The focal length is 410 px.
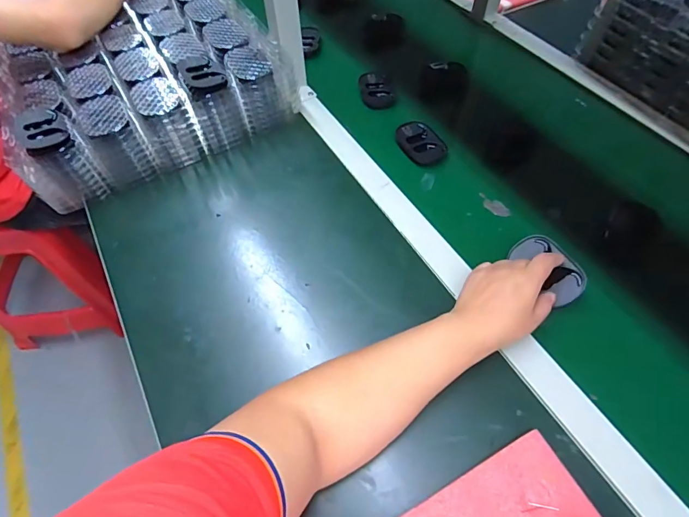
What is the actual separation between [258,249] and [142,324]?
0.159 metres

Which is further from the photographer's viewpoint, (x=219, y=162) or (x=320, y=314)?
(x=219, y=162)

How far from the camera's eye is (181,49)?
0.624 m

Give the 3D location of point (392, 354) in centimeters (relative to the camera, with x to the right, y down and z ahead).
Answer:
(4.3, 8.8, 37.1)

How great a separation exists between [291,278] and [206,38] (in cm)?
42.8

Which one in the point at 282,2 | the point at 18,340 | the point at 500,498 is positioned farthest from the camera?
the point at 18,340

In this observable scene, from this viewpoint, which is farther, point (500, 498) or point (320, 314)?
point (320, 314)

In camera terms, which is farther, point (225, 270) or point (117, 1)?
point (117, 1)

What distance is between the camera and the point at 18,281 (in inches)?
51.84

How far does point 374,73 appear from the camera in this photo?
0.713 meters

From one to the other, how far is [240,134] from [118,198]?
198 mm

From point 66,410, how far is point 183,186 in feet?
3.359

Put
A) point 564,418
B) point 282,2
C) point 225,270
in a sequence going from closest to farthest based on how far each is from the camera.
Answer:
point 564,418 < point 225,270 < point 282,2

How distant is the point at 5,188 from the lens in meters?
0.809

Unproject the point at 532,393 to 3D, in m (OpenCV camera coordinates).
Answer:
(0.192, 0.138, 0.415)

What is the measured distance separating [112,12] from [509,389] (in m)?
0.831

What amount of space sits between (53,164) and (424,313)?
499 millimetres

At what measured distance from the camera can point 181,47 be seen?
63.0cm

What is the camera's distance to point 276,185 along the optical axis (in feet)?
1.924

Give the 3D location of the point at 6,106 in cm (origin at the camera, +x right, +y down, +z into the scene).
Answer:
(-49.3, -22.2, 59.3)

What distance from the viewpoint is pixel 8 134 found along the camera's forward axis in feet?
1.733

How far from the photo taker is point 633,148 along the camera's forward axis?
633 millimetres

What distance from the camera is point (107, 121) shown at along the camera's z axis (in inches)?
21.52
